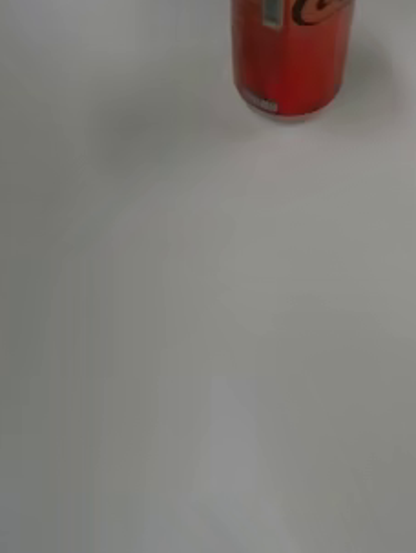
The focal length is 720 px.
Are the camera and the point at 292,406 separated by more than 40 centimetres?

No.

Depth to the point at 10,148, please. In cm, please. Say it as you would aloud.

Forty-one centimetres.

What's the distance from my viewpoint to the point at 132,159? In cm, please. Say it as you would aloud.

Forty-one centimetres.

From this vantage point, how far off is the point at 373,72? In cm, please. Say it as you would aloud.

Forty-four centimetres.

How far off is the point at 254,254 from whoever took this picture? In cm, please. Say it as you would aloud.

Thirty-eight centimetres.

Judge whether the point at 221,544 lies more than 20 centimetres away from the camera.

Yes.

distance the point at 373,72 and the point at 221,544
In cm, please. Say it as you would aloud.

Twenty-nine centimetres.

